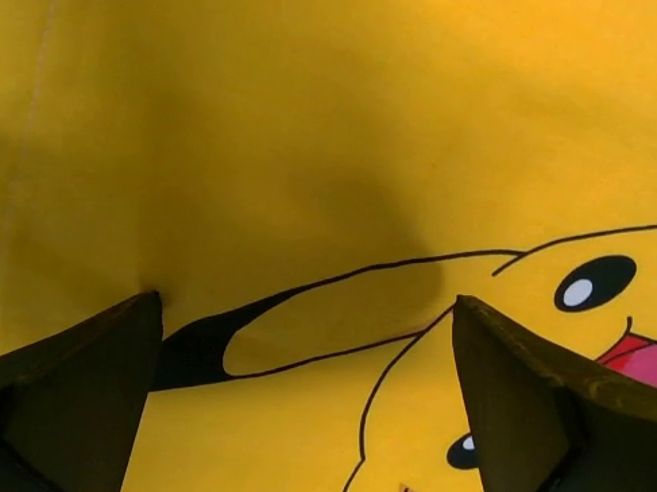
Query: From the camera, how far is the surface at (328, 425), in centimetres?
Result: About 19.3 cm.
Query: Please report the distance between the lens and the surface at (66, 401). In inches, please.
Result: About 3.8 in.
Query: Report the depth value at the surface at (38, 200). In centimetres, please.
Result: About 12.6 cm.
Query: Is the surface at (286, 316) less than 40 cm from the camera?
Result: Yes.
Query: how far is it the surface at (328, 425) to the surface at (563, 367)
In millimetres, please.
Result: About 118 mm.
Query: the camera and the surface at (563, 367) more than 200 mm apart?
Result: No.
